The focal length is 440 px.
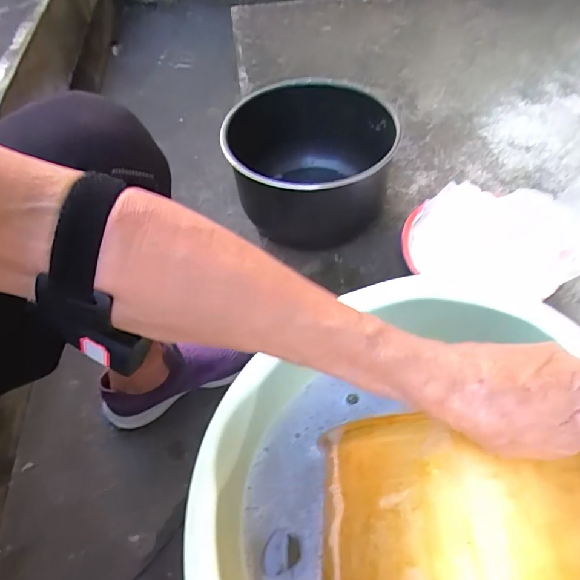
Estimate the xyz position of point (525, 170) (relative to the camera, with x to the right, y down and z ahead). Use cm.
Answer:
(38.8, -19.7, 73.1)

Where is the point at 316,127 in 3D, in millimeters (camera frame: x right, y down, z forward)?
(43, -260, 711)

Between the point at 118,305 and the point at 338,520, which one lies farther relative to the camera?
the point at 338,520

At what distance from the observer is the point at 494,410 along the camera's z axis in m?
0.223

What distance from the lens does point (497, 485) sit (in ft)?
0.779

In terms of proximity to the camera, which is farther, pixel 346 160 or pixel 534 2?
pixel 534 2

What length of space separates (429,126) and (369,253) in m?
0.351

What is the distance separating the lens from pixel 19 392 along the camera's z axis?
0.650m

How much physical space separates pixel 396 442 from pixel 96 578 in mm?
471

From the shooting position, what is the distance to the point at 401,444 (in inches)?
10.78

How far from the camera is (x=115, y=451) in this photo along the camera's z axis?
63.0 cm

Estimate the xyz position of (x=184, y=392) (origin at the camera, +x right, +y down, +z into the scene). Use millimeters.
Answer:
(-151, 145, 634)

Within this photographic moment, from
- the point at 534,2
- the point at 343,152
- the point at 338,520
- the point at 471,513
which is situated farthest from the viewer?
the point at 534,2

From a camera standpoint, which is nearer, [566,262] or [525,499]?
[525,499]

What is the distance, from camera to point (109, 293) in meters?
0.210

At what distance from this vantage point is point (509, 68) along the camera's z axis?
0.939 metres

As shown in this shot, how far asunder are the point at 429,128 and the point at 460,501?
2.434ft

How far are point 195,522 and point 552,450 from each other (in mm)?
227

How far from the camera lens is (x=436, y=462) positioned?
9.99 inches

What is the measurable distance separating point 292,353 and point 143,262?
88 mm

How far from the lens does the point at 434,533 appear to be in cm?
23.9

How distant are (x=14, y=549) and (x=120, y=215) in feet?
1.854

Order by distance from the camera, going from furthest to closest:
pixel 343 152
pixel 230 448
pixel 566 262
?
pixel 343 152
pixel 566 262
pixel 230 448
